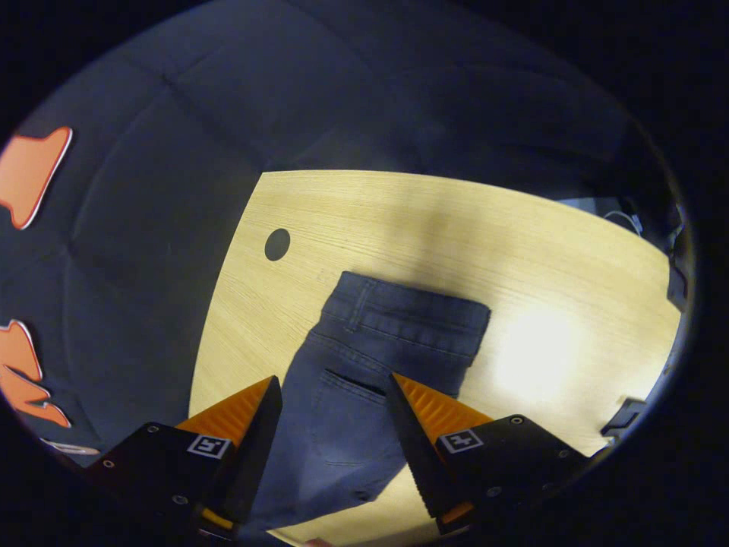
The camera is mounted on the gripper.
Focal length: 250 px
**Question:** How much is the distance from point (434, 310) to the wooden table seen at (445, 220)? Give it in inches. Just the number.
**Answer:** 4.6

**Question:** How much is the distance from point (402, 223) to the jeans seen at (368, 365)? Give it in inches. Just the number.
**Answer:** 7.4

**Question:** How much is the distance from point (409, 188) to point (405, 203)? Give it in inches. Just the number.
**Answer:** 1.0

